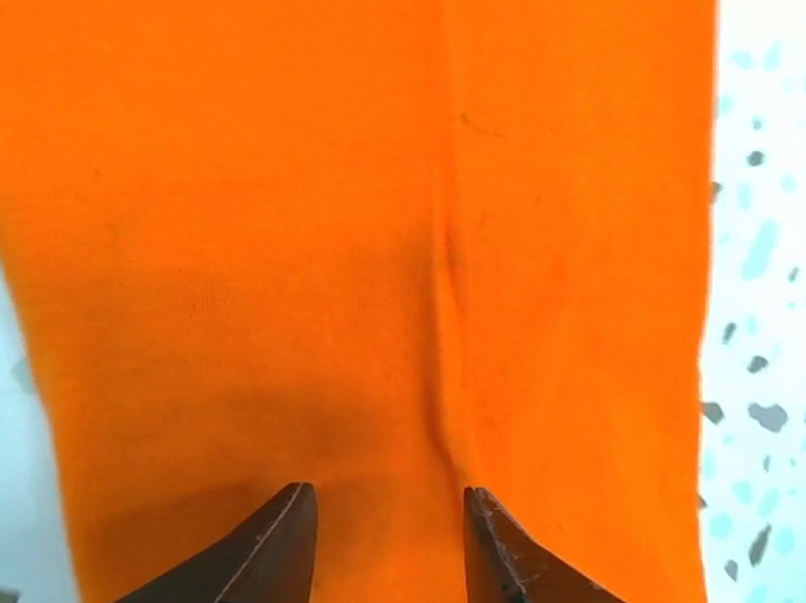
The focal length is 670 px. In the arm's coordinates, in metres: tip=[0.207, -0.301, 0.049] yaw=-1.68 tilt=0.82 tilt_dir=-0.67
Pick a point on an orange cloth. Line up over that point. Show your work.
Orange cloth: pixel (363, 236)
Going straight down, the gripper lands at: (334, 466)
Error right in the image: about 0.008 m
Error up in the image: about 0.059 m
Image right, in the arm's axes = (cos(yaw), sin(yaw)) = (cos(-1.68), sin(-1.68)) = (-0.109, -0.994)
Image up, in the arm's axes = (-sin(yaw), cos(yaw)) = (0.994, -0.109)
Move = error right * image right + error up * image up = 0.008 * (-0.109, -0.994) + 0.059 * (0.994, -0.109) = (0.058, -0.014) m
New position = tip + move = (0.207, -0.301) + (0.058, -0.014) = (0.265, -0.315) m
Length of the move = sqrt(0.058^2 + (-0.014)^2) = 0.060 m
Lined up before moving (within 0.02 m)? 0.060 >= 0.02, so no
